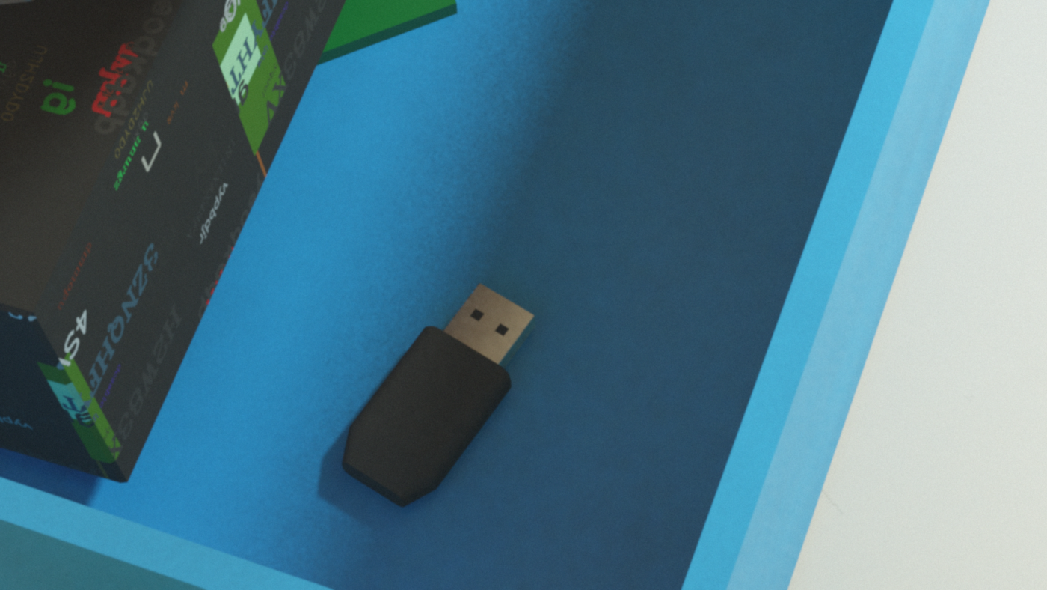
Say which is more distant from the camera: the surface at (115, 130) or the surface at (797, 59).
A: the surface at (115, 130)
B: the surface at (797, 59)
B
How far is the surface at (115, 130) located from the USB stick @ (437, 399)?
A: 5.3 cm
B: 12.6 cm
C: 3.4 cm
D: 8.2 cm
D
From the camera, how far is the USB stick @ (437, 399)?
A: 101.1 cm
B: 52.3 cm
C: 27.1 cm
B
